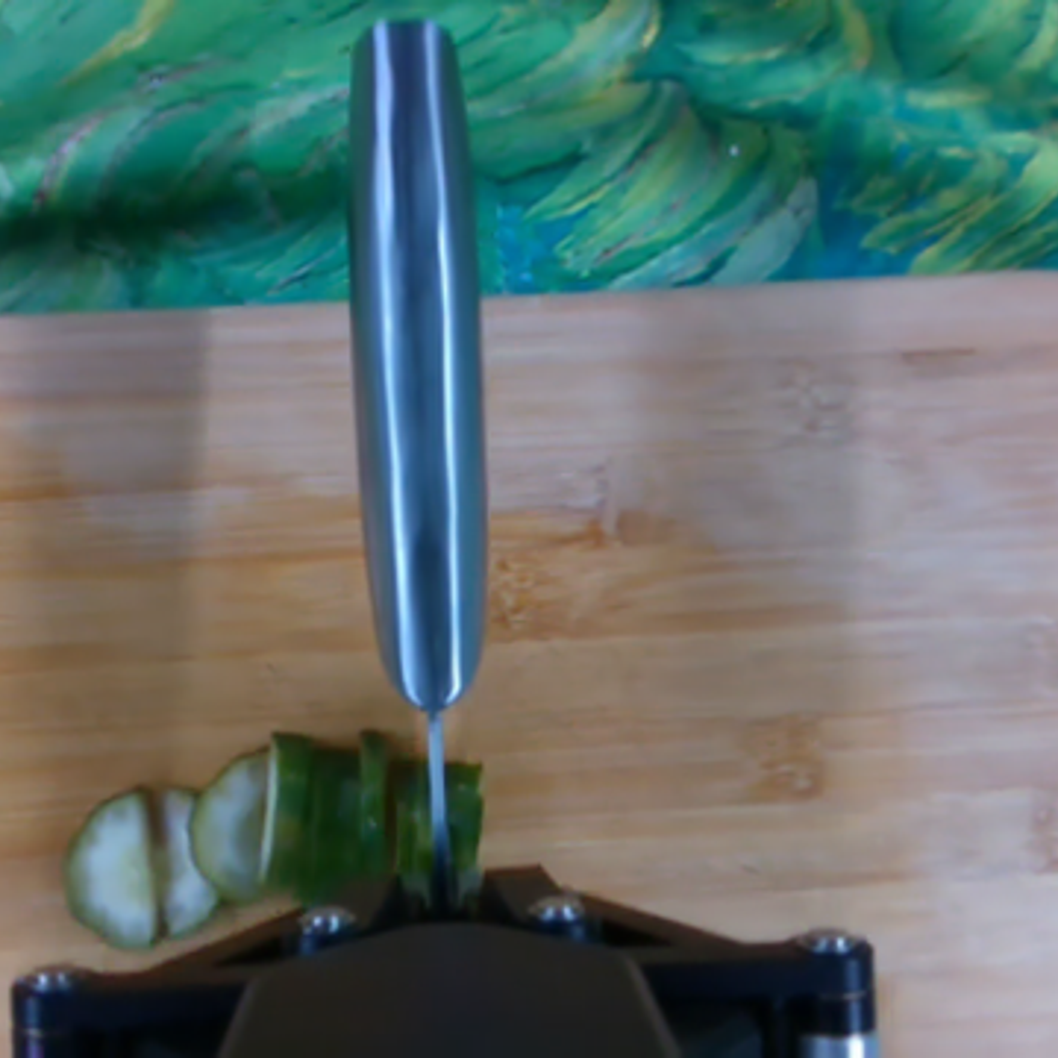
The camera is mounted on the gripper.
Please check if the cucumber at pixel (107, 856)'s width goes beyond 5 centimetres. -> no
What is the longest measurement of the cucumber at pixel (107, 856) (centimetres)? -> around 3.1 centimetres
